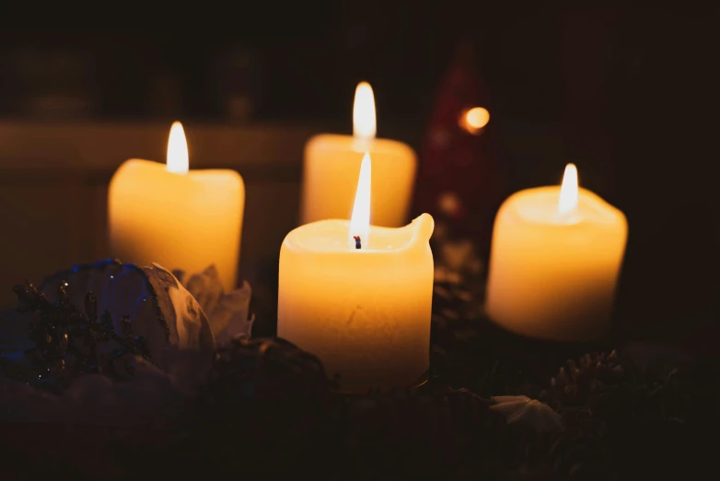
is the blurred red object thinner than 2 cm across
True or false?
False.
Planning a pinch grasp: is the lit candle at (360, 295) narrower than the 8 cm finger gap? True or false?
True.
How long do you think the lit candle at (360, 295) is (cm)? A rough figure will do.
9
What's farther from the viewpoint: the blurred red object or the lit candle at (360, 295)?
blurred red object
